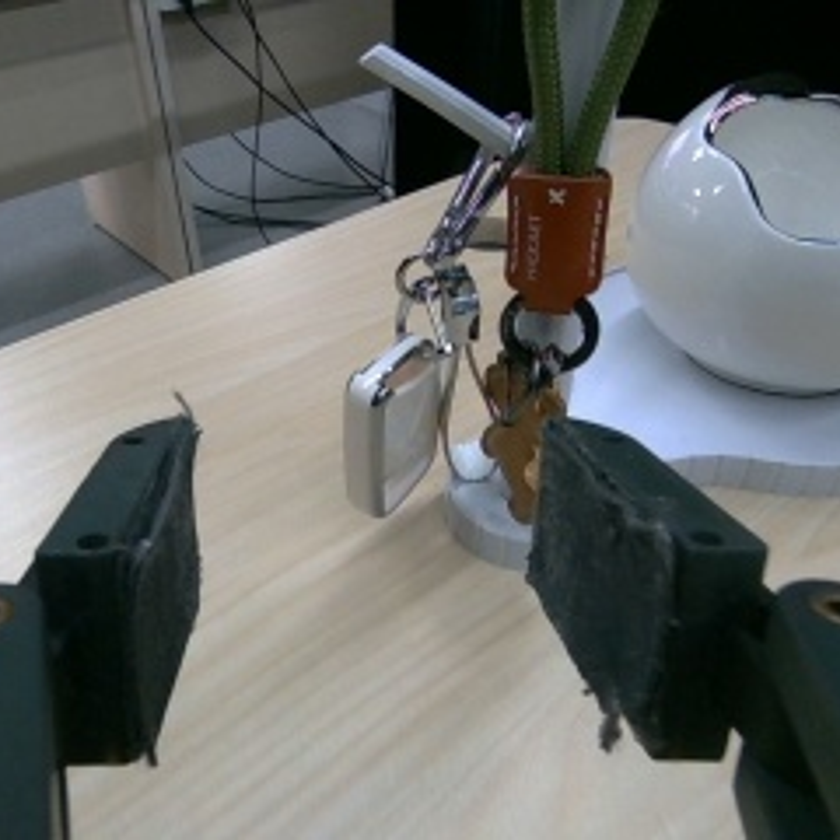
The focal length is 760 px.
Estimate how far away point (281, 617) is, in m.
0.259
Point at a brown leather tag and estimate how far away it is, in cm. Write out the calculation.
Location: (558, 201)
Edges: (554, 313), (560, 177)
Size in the image = √((560 - 554)² + (313 - 177)²) = 136 px
Physical size ≈ 3.7 cm
Depth = focal length × physical size / size in the image = 760 × 3.7 / 136 = 20.7 cm
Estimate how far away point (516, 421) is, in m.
0.232
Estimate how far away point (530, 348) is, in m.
0.219
